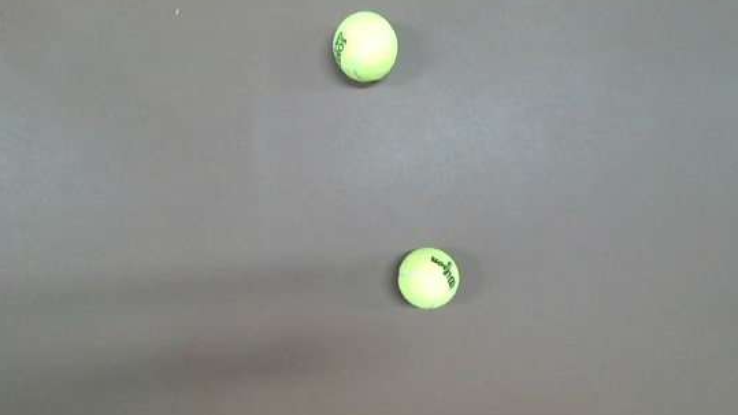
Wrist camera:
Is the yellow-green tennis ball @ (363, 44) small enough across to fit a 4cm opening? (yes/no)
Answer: No.
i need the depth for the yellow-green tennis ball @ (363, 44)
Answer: 52.9cm.
